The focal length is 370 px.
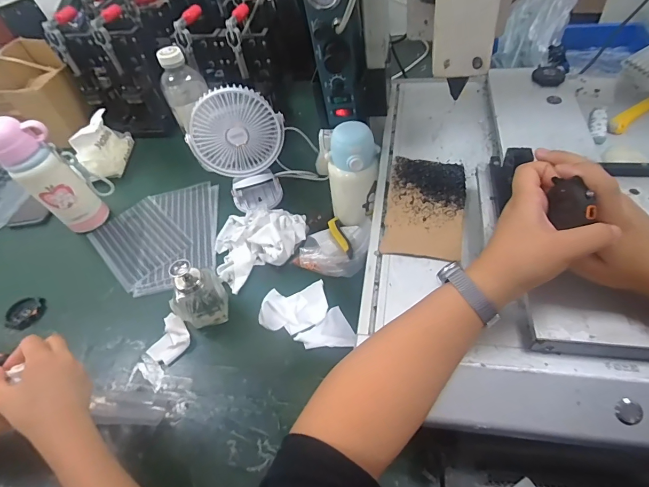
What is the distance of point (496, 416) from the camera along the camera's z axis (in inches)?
12.89

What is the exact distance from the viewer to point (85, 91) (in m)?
0.879

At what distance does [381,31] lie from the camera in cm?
50.6

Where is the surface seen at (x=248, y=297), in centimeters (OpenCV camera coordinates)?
(-11.6, 8.4, 59.3)

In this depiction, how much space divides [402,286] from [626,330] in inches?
8.22

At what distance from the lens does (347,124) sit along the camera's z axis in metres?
0.556

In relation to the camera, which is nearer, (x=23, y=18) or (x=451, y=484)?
(x=451, y=484)

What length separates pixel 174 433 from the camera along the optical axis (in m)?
0.485

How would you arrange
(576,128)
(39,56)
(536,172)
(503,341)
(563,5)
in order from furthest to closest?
(39,56) → (563,5) → (576,128) → (503,341) → (536,172)

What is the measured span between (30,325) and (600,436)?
775 mm

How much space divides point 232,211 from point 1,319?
0.399m

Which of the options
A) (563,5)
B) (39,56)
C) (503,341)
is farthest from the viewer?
(39,56)

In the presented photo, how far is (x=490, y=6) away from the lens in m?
0.311

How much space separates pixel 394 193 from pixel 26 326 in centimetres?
61.0

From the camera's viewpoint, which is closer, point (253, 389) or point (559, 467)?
point (559, 467)

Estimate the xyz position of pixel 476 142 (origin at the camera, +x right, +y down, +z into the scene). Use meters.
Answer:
(0.231, -0.153, 0.539)

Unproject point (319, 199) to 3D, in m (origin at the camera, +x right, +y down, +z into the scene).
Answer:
(-0.006, -0.082, 0.695)

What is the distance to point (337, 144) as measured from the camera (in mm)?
546

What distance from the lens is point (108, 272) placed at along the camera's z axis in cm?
66.6

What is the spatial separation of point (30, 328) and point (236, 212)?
0.364m

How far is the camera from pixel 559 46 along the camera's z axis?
30.17 inches

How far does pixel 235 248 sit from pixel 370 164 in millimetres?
263
